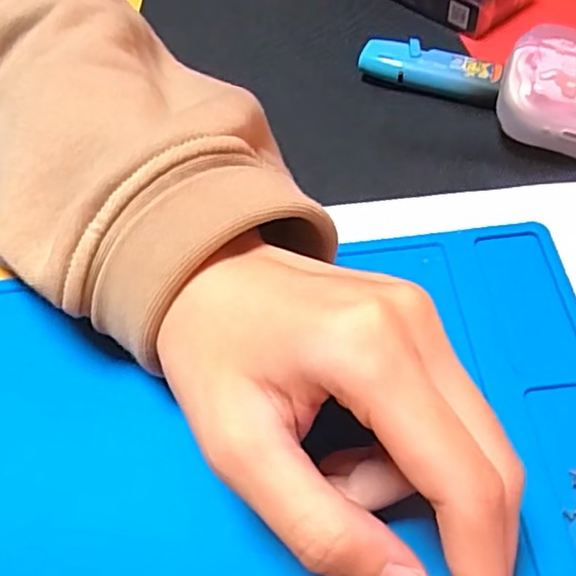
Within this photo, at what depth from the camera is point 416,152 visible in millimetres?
279

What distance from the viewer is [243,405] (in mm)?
159

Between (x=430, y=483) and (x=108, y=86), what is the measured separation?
7.07 inches

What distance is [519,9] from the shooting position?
1.100 ft

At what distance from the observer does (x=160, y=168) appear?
200mm

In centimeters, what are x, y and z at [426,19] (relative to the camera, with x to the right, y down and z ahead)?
(7.7, -14.9, 34.1)

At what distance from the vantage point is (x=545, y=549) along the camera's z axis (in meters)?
0.184

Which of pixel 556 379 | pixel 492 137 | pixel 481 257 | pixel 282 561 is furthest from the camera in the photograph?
pixel 492 137

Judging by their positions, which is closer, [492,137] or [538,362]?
[538,362]

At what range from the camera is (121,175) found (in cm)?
20.1

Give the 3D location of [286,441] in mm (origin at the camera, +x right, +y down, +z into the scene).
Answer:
(0, 37, 158)

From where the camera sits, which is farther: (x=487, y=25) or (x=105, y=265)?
(x=487, y=25)

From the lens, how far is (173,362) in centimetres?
18.2

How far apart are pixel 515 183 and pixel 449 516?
16.9 centimetres

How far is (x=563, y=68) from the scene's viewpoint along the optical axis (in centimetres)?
25.5

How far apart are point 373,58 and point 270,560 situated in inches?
8.95

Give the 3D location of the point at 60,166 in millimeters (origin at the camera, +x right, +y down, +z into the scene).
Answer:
(-76, -42, 216)

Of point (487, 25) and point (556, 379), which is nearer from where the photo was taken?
point (556, 379)

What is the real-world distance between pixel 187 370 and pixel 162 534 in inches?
2.27

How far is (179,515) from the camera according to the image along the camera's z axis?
0.200 metres

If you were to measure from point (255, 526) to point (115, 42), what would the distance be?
0.627ft

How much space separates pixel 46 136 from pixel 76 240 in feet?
0.158

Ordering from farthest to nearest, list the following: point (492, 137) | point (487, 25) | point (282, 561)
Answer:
point (487, 25) → point (492, 137) → point (282, 561)
